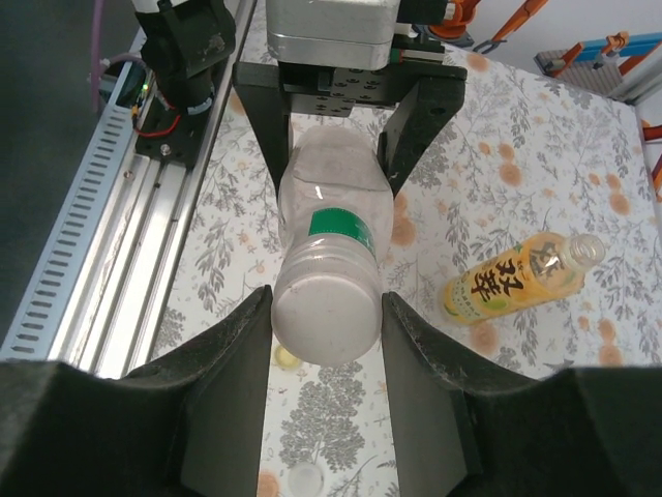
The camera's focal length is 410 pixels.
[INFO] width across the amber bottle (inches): 2.3
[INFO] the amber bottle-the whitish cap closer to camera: whitish cap
